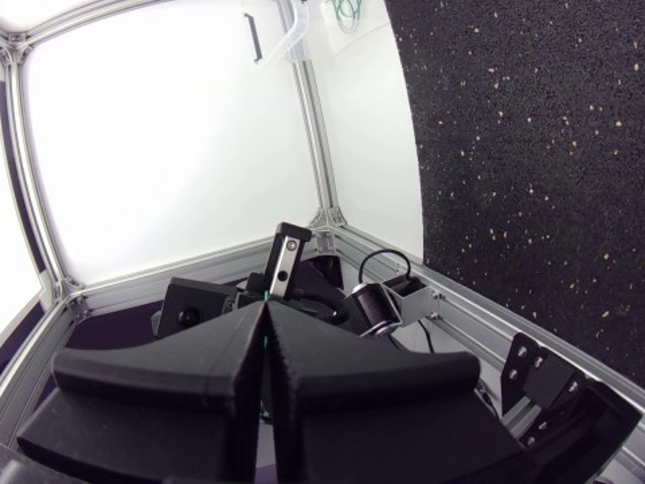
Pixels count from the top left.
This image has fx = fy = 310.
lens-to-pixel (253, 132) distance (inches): 27.6
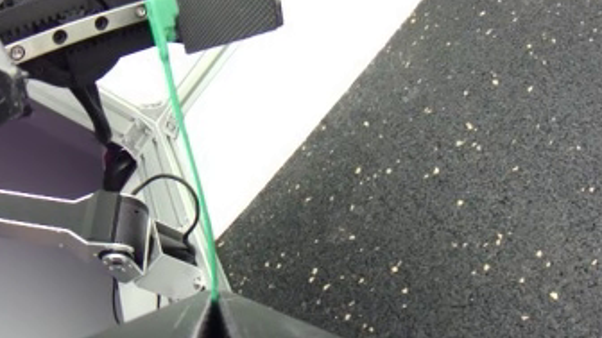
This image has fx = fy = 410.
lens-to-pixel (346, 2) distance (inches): 22.4
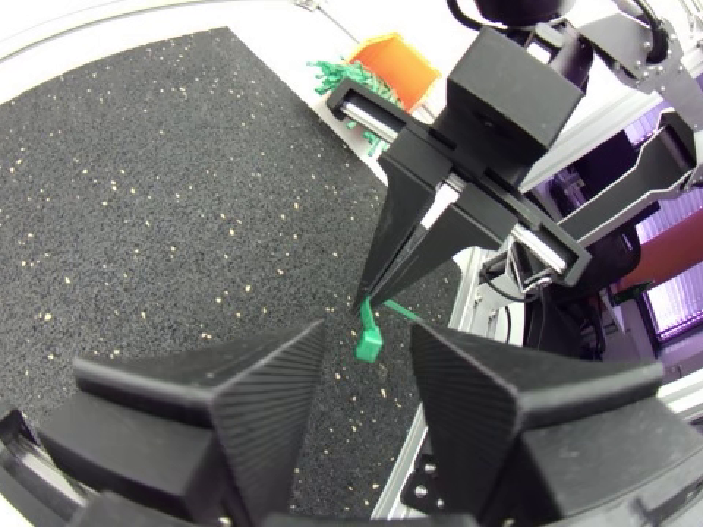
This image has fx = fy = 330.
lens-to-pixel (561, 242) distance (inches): 5.7
